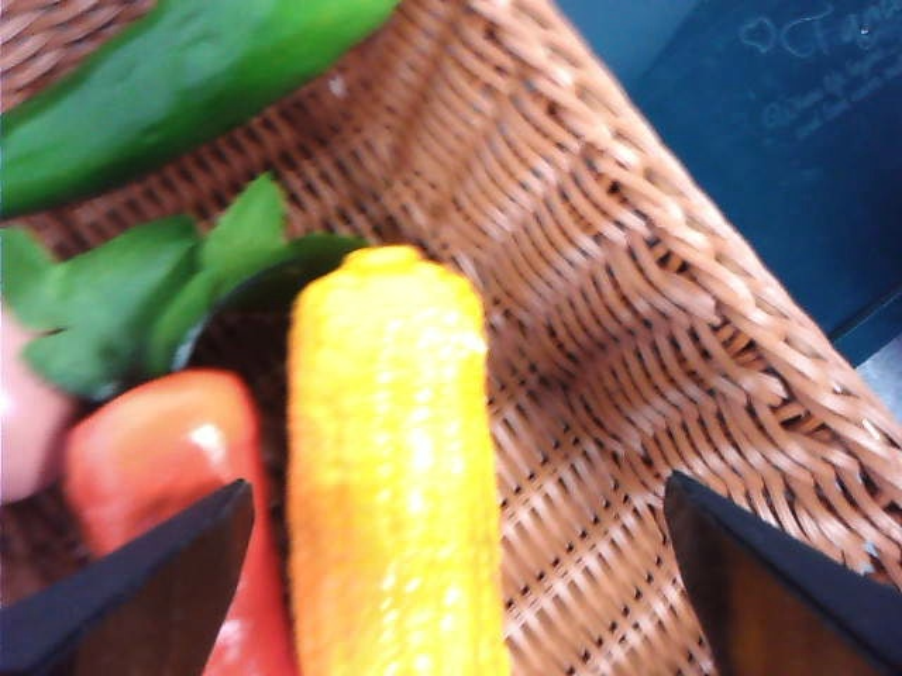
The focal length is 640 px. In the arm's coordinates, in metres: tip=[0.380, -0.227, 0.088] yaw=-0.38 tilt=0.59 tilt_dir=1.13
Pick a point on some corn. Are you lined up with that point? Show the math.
Corn: at (393, 479)
Going straight down, the gripper lands at: (465, 492)
Error right in the image ≈ -0.014 m
Error up in the image ≈ 0.003 m
Image right, in the arm's axes = (cos(yaw), sin(yaw)) = (cos(-0.38), sin(-0.38)) = (0.929, -0.371)
Image up, in the arm's axes = (-sin(yaw), cos(yaw)) = (0.371, 0.929)
Move = error right × image right + error up × image up = -0.014 × (0.929, -0.371) + 0.003 × (0.371, 0.929) = (-0.012, 0.008) m
Goal = tip + move = (0.380, -0.227) + (-0.012, 0.008) = (0.368, -0.219) m
Length of the move = √((-0.012)² + 0.008²) = 0.014 m
Lined up (within 0.02 m)? 0.014 < 0.02, so yes
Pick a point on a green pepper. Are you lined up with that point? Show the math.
Green pepper: at (169, 85)
Going straight down, the gripper lands at: (465, 492)
Error right in the image ≈ -0.067 m
Error up in the image ≈ 0.093 m
Image right, in the arm's axes = (cos(yaw), sin(yaw)) = (cos(-0.38), sin(-0.38)) = (0.929, -0.371)
Image up, in the arm's axes = (-sin(yaw), cos(yaw)) = (0.371, 0.929)
Move = error right × image right + error up × image up = -0.067 × (0.929, -0.371) + 0.093 × (0.371, 0.929) = (-0.028, 0.111) m
Goal = tip + move = (0.380, -0.227) + (-0.028, 0.111) = (0.352, -0.116) m
Length of the move = √((-0.028)² + 0.111²) = 0.114 m
Lined up (within 0.02 m)? 0.114 ≥ 0.02, so no
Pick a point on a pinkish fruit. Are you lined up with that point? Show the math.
Pinkish fruit: at (21, 438)
Going straight down, the gripper lands at: (465, 492)
Error right in the image ≈ -0.095 m
Error up in the image ≈ 0.012 m
Image right, in the arm's axes = (cos(yaw), sin(yaw)) = (cos(-0.38), sin(-0.38)) = (0.929, -0.371)
Image up, in the arm's axes = (-sin(yaw), cos(yaw)) = (0.371, 0.929)
Move = error right × image right + error up × image up = -0.095 × (0.929, -0.371) + 0.012 × (0.371, 0.929) = (-0.084, 0.046) m
Goal = tip + move = (0.380, -0.227) + (-0.084, 0.046) = (0.296, -0.181) m
Length of the move = √((-0.084)² + 0.046²) = 0.096 m
Lined up (within 0.02 m)? 0.096 ≥ 0.02, so no
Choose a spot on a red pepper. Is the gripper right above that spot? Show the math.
Red pepper: at (183, 479)
Going straight down, the gripper lands at: (465, 492)
Error right in the image ≈ -0.056 m
Error up in the image ≈ 0.003 m
Image right, in the arm's axes = (cos(yaw), sin(yaw)) = (cos(-0.38), sin(-0.38)) = (0.929, -0.371)
Image up, in the arm's axes = (-sin(yaw), cos(yaw)) = (0.371, 0.929)
Move = error right × image right + error up × image up = -0.056 × (0.929, -0.371) + 0.003 × (0.371, 0.929) = (-0.051, 0.024) m
Goal = tip + move = (0.380, -0.227) + (-0.051, 0.024) = (0.329, -0.203) m
Length of the move = √((-0.051)² + 0.024²) = 0.056 m
Lined up (within 0.02 m)? 0.056 ≥ 0.02, so no
